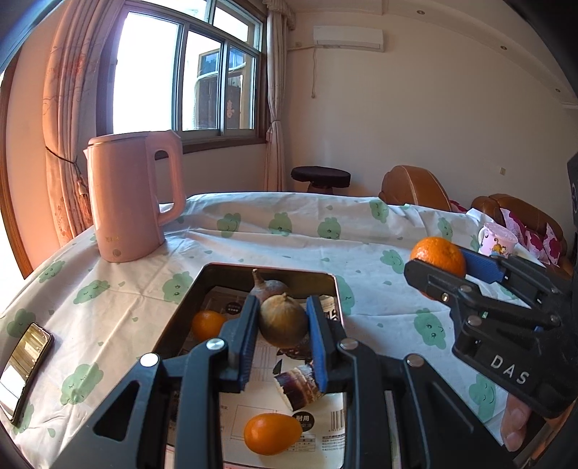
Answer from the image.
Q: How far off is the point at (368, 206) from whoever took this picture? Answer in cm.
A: 43.1 cm.
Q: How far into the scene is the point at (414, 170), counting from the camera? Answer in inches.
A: 50.9 in.
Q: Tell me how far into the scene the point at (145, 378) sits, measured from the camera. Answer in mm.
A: 51 mm.
